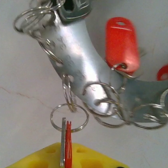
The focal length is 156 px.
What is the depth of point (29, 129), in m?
0.203
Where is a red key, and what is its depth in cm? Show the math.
Pixel: (121, 41)
Opposite edges: (105, 46), (137, 46)
Span in pixels = 137 - 105 = 32 px
True span: about 2.0 cm
Distance from the camera = focal length * true span / span in pixels = 156 * 2.0 / 32 = 9.8 cm
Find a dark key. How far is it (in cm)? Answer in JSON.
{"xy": [74, 8], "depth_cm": 8.1}
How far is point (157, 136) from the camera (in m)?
0.152
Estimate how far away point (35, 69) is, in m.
0.169
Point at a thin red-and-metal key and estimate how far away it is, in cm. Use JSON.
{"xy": [66, 138], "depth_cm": 6.5}
